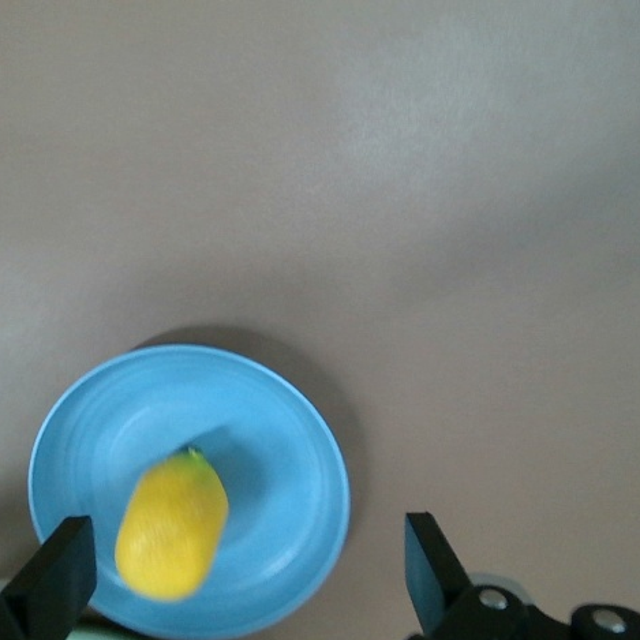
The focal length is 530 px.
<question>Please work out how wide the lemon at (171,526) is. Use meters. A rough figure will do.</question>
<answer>Approx. 0.06m</answer>
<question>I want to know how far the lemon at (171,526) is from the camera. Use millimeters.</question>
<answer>Approx. 298mm</answer>
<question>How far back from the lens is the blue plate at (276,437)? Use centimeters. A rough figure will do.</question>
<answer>Approx. 34cm</answer>
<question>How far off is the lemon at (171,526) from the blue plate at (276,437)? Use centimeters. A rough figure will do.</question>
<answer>Approx. 8cm</answer>
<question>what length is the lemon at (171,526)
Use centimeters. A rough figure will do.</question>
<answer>Approx. 9cm</answer>
